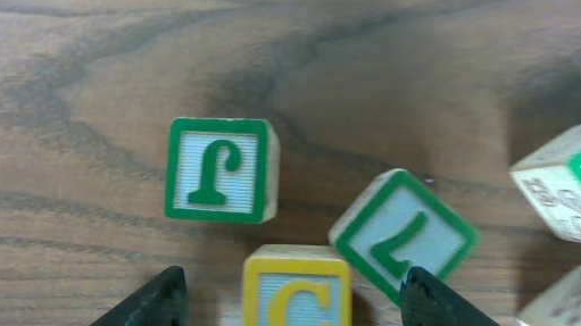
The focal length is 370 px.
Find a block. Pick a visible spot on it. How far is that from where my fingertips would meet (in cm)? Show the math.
Where the fingertips would meet: pixel (288, 289), depth ≈ 9.5 cm
Block: pixel (222, 180), depth ≈ 10.7 cm
Forward = object depth - fingertip depth = 10.7 - 9.5 = 1.2 cm
Right of the fingertips ≈ -1.9 cm
Down from the fingertips ≈ -2.7 cm
Distance = sqrt(forward^2 + right^2 + down^2) = sqrt(1.2^2 + (-1.9)^2 + (-2.7)^2) = 3.5 cm
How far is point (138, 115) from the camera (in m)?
0.143
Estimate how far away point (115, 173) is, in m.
0.141
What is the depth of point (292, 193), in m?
0.135
